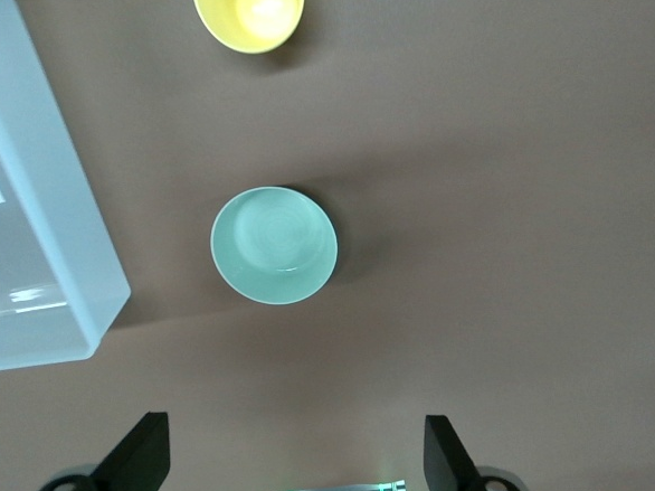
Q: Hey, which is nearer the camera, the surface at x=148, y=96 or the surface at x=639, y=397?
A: The surface at x=148, y=96
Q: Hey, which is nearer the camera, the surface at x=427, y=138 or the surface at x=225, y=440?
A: The surface at x=427, y=138
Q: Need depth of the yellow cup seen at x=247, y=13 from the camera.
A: 373 mm
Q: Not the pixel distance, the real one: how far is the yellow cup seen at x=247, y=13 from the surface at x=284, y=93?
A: 70 mm
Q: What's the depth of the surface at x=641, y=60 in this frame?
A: 384 mm
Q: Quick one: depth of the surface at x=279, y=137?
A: 414 mm
